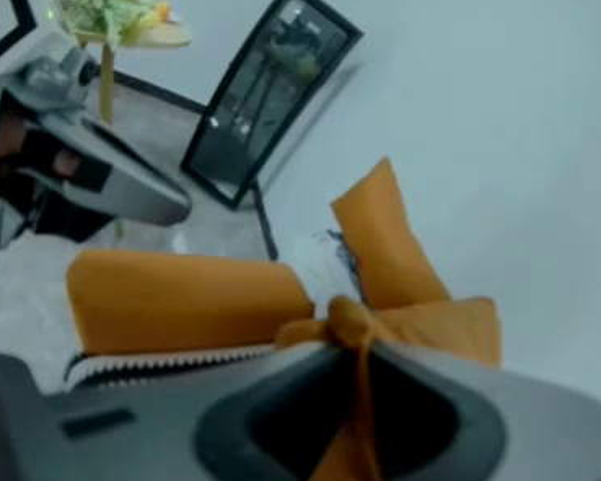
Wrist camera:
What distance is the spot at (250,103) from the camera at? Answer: 102.3 centimeters.
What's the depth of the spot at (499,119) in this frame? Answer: 45.1 centimeters.
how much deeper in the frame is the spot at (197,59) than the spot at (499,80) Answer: 100.9 centimeters.
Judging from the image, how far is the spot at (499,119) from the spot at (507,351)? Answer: 57.3 centimeters.
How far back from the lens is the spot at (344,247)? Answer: 52.5 centimeters.
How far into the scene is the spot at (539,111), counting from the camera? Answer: 36.5 centimeters.
